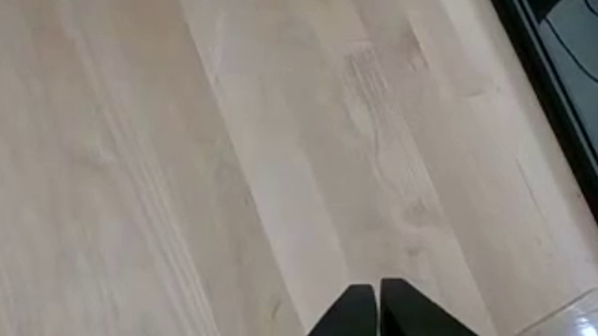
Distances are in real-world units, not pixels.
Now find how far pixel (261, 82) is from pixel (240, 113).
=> 1.2 inches
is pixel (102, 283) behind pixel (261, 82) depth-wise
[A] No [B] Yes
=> A
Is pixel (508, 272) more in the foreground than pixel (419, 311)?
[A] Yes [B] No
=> B
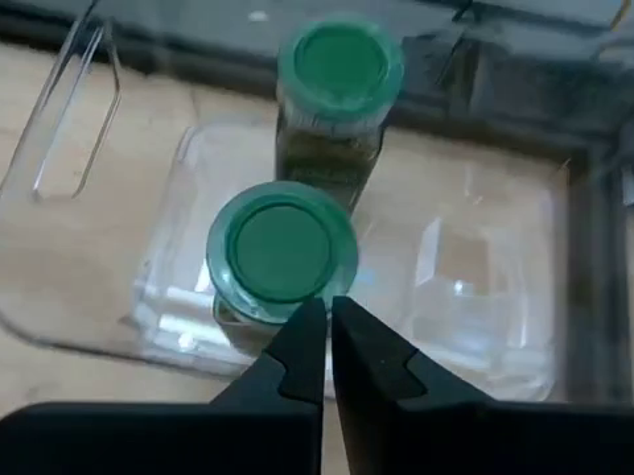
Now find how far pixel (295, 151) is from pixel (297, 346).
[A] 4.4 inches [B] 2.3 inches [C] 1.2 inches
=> A
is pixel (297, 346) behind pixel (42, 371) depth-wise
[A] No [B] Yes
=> A
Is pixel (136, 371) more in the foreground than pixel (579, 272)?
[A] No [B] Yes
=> B
